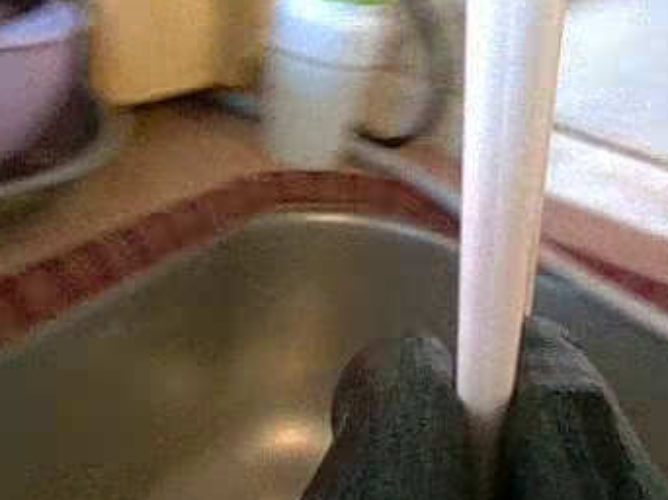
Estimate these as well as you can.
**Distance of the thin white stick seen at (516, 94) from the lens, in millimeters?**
67 millimeters.

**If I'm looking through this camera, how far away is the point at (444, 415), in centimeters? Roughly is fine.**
7 centimeters.

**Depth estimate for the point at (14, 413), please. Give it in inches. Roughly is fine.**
10 inches.

